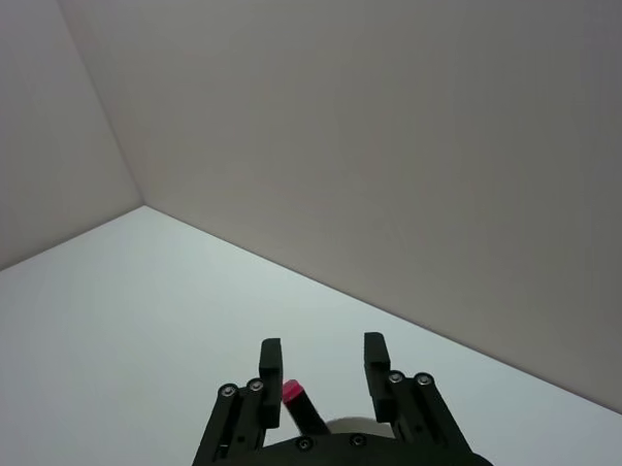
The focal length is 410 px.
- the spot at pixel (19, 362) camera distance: 20.9 inches
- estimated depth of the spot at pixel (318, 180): 18.2 inches
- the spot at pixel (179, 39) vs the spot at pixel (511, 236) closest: The spot at pixel (511, 236)
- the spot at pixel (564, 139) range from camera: 10.4 inches
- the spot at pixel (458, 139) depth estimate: 12.5 inches
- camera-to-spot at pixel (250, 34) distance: 16.5 inches
